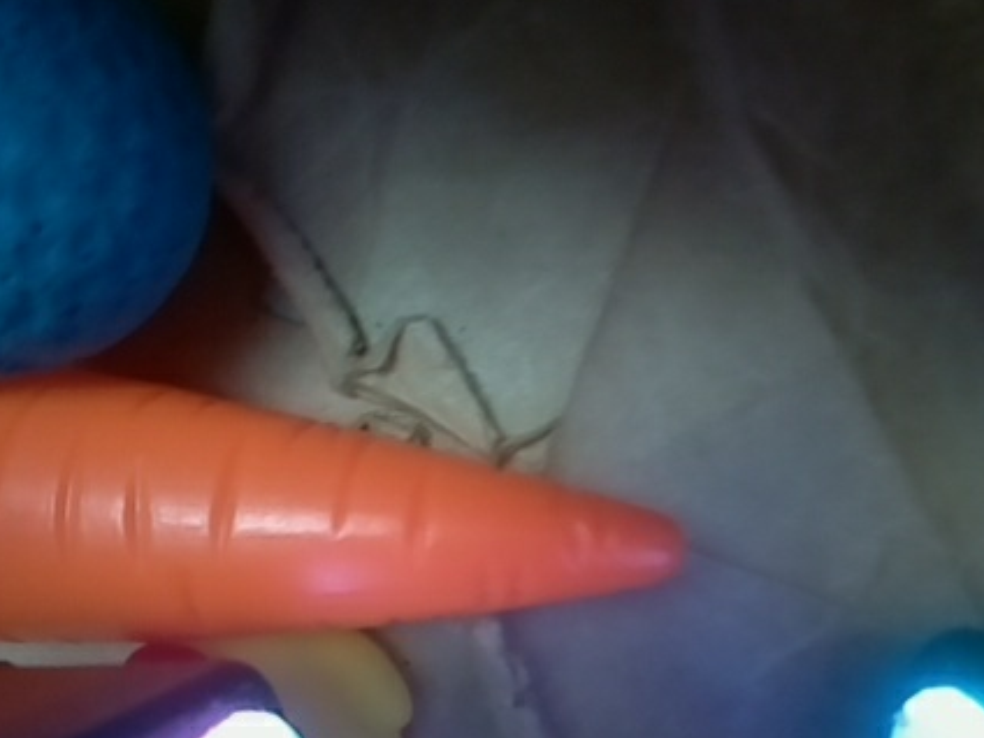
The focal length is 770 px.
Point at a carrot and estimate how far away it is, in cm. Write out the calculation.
Location: (75, 504)
Opposite edges: (269, 414), (269, 630)
Apparent size = 630 - 414 = 216 px
True size ~ 1.9 cm
Distance = focal length * true size / apparent size = 770 * 1.9 / 216 = 6.8 cm
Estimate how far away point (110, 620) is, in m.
0.07
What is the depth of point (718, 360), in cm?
8.4
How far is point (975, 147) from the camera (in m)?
0.08
